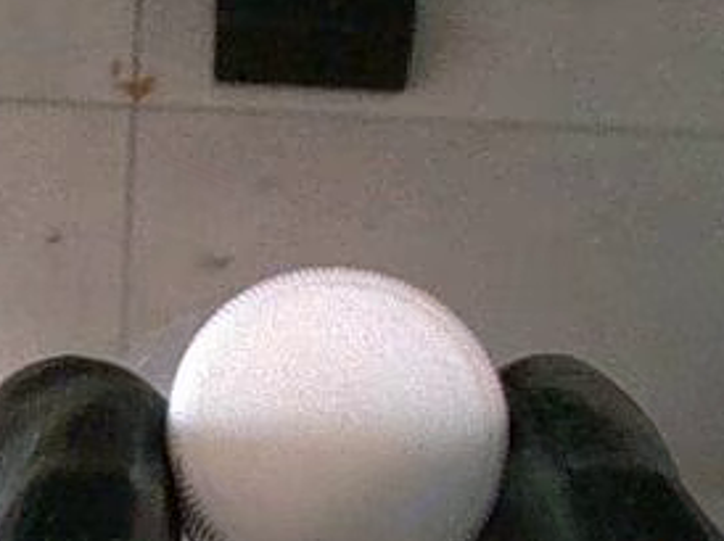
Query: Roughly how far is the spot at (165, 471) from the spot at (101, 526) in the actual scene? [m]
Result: I get 0.016 m.
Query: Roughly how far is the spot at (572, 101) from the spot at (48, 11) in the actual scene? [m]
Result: I get 0.318 m.
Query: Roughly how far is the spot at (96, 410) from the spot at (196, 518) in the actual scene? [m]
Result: I get 0.012 m.
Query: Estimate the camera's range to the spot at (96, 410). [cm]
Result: The camera is 8.4 cm from the spot at (96, 410).
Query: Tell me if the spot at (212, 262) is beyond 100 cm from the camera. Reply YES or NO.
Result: NO
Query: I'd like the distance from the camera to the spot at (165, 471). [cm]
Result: Somewhere near 8.4 cm.
